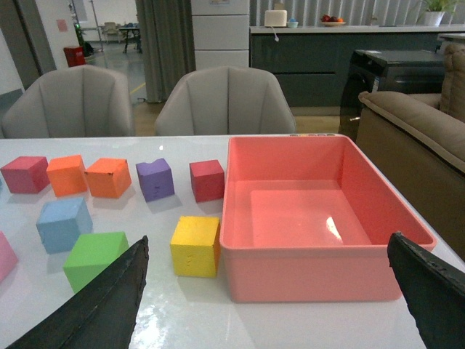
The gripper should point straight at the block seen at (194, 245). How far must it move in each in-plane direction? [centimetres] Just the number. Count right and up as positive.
-5.9, -19.8
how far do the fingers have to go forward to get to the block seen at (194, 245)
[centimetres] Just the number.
20.9
